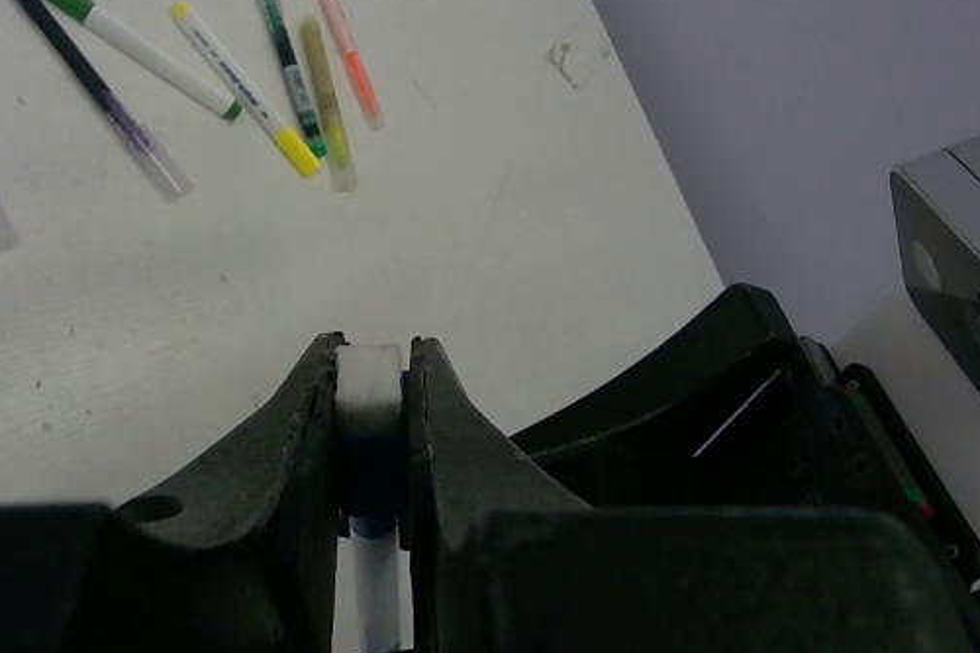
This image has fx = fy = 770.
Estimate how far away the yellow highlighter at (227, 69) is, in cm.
43.4
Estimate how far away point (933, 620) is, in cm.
3.1
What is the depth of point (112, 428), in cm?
33.9
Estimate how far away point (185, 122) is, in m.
0.416
